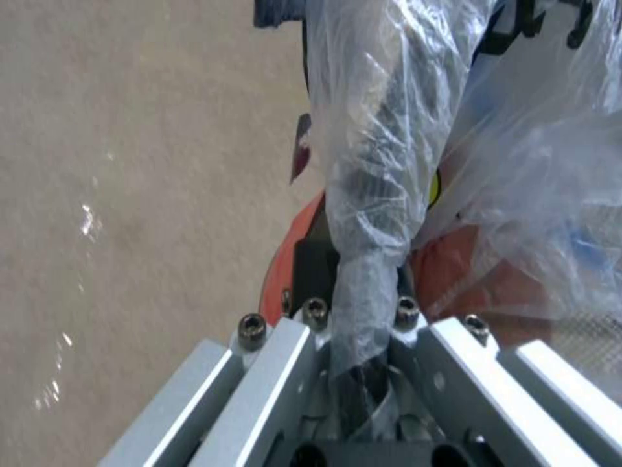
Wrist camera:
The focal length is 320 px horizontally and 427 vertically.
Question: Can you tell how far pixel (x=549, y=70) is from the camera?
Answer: ~14.6 cm

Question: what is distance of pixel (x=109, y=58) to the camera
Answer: ~65.8 cm

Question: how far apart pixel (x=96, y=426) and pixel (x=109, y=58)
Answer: ~54.5 cm

